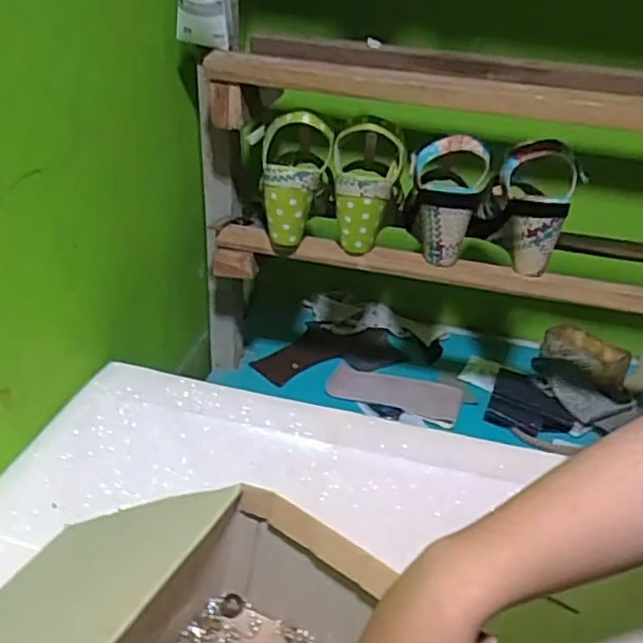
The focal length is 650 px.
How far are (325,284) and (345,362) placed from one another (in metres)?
0.180

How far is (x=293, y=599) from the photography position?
1.481 ft

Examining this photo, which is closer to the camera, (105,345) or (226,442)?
(226,442)

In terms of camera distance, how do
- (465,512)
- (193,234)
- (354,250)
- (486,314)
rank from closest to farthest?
(465,512), (354,250), (193,234), (486,314)

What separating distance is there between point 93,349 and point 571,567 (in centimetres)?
52.0

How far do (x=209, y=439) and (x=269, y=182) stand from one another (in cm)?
28.1

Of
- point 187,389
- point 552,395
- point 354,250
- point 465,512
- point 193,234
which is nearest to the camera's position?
point 465,512

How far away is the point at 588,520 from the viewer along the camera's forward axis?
32.2cm

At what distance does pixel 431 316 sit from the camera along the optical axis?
1.142m

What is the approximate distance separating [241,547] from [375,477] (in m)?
0.184

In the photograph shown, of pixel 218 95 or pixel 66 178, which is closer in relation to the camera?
pixel 66 178

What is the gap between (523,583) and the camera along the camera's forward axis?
1.043 feet

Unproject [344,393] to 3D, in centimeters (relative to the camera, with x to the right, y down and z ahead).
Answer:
(3.3, 10.3, 91.9)

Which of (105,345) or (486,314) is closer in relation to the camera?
(105,345)

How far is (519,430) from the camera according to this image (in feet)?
2.883

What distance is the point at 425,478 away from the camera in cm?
60.4

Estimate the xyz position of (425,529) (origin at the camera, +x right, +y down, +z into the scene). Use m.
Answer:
(0.092, 0.183, 0.567)

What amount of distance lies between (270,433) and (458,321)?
0.586 metres

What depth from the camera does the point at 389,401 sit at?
2.989 feet

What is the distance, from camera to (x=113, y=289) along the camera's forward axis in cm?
69.7

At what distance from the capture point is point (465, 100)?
65.5cm

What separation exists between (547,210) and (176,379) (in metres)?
0.424

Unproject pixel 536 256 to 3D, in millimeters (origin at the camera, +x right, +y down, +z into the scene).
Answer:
(234, -70, 715)
